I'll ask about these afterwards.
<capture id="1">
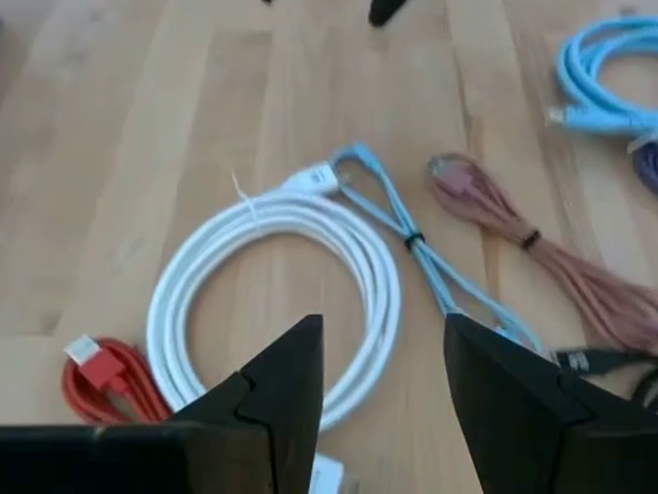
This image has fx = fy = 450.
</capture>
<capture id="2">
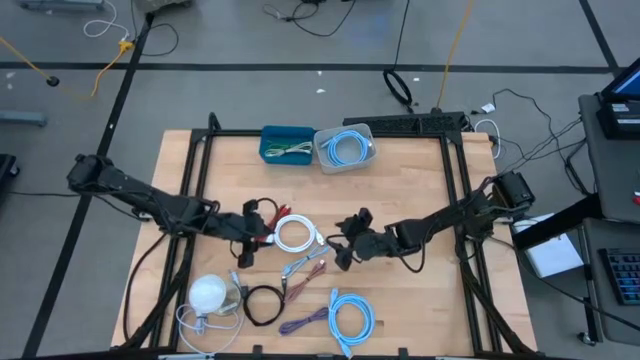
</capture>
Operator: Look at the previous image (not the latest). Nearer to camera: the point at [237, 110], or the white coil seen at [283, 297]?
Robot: white coil seen at [283, 297]
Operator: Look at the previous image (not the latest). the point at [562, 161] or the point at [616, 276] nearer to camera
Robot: point at [616, 276]
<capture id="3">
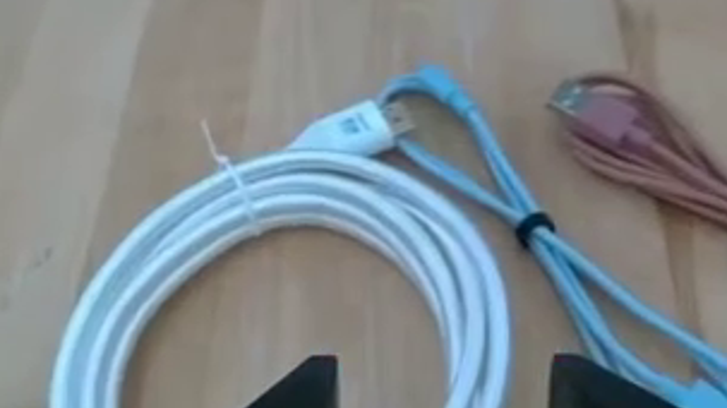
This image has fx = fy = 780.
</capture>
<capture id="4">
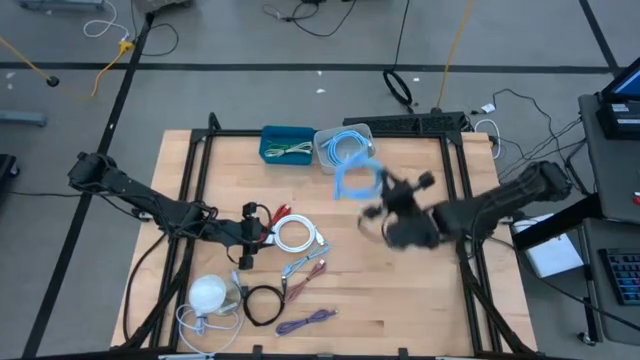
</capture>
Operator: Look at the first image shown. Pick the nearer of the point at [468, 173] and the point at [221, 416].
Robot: point at [221, 416]
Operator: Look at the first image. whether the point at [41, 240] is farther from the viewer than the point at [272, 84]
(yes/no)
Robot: no
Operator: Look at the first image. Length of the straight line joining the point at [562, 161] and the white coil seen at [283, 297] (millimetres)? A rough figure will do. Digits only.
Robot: 202
